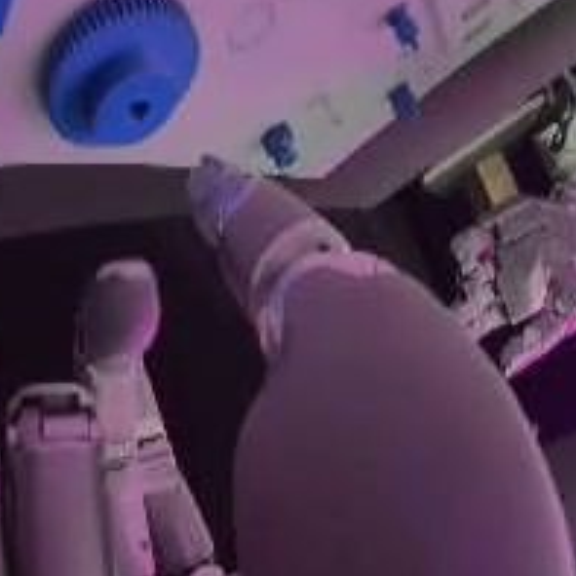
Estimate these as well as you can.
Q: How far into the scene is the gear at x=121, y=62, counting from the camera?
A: 12.1 centimeters, roughly.
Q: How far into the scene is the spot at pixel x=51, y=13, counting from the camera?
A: 10.2 centimeters, roughly.
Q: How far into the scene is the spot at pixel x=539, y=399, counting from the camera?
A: 240.9 centimeters, roughly.
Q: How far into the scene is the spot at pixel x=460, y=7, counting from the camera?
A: 22.7 centimeters, roughly.
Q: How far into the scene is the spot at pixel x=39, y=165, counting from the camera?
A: 15.8 centimeters, roughly.
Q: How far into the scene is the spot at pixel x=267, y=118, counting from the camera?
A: 24.8 centimeters, roughly.
